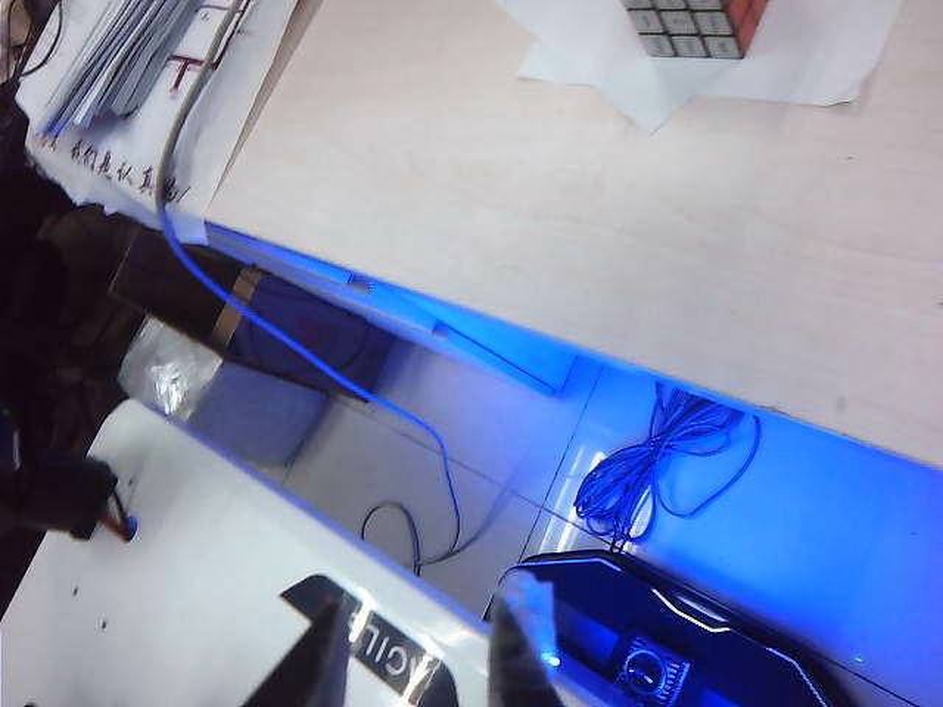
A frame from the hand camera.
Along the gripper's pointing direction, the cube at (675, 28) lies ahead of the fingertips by 33.6 centimetres.
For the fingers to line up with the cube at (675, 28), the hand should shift 10.6 centimetres right.
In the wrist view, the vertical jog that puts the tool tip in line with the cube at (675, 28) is 4.1 centimetres up.
